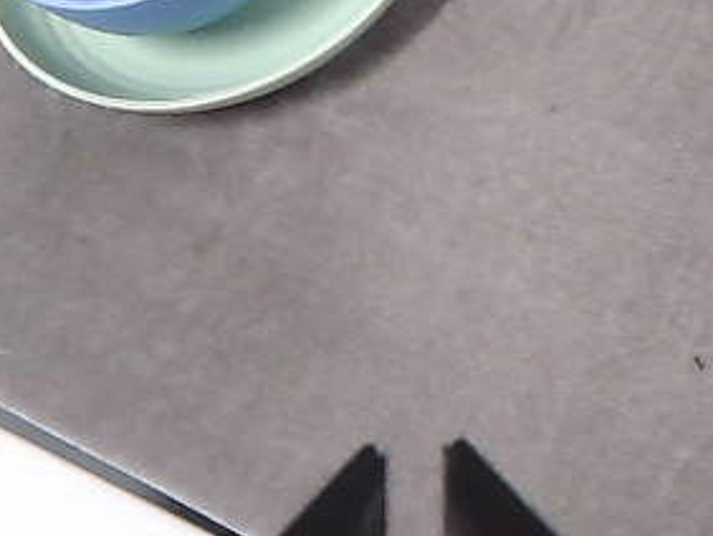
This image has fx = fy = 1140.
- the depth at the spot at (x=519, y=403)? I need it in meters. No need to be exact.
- 0.36 meters.
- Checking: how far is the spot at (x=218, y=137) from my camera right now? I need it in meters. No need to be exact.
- The depth is 0.43 meters.
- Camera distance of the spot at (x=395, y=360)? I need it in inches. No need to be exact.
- Roughly 15 inches.
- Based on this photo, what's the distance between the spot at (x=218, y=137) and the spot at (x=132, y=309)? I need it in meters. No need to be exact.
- About 0.07 meters, straight-line.
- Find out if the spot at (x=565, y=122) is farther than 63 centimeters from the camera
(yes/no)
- No
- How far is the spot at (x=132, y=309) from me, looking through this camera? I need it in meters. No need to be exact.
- Approximately 0.41 meters.
